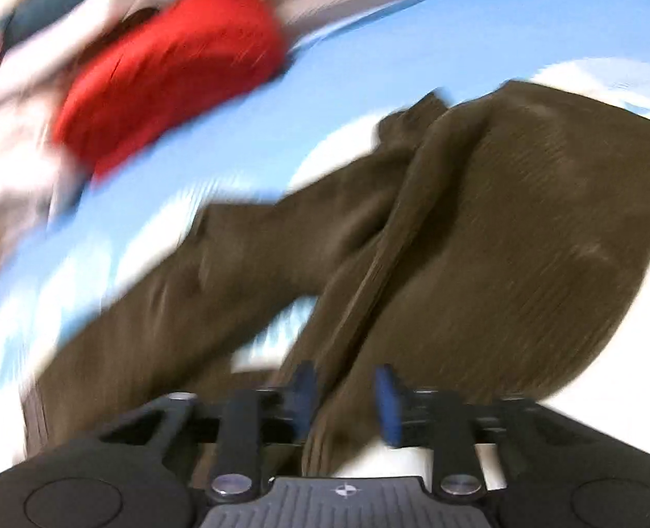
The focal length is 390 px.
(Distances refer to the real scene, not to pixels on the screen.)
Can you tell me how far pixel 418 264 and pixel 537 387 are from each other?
4.76 inches

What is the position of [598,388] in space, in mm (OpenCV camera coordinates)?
(178, 80, 197)

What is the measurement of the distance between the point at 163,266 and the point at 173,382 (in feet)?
0.52

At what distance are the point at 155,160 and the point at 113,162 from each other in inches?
6.36

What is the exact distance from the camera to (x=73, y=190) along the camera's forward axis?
2.835 feet

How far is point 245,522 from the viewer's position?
0.155 ft

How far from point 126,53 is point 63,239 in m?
0.47

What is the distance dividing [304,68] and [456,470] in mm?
814

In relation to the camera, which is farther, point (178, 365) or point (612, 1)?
point (612, 1)

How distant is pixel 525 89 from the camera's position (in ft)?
1.18

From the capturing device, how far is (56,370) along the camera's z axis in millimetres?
443

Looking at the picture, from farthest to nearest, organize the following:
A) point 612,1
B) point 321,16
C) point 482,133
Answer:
point 321,16
point 612,1
point 482,133

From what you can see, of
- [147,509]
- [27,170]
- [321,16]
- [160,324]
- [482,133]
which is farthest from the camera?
[321,16]

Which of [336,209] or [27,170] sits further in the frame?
[27,170]

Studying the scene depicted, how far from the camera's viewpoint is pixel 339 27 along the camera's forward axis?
82.0 cm

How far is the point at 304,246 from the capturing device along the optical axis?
346 mm

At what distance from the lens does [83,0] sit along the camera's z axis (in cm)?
68.1

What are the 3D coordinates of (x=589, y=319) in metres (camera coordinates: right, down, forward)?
(0.178, 0.036, 0.215)

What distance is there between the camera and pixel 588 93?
359 millimetres

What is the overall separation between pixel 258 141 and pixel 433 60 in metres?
0.31

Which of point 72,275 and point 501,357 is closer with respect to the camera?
point 501,357

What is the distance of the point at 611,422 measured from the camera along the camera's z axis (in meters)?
0.18

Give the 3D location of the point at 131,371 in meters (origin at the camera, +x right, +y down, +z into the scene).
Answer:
(-0.211, 0.113, 0.373)
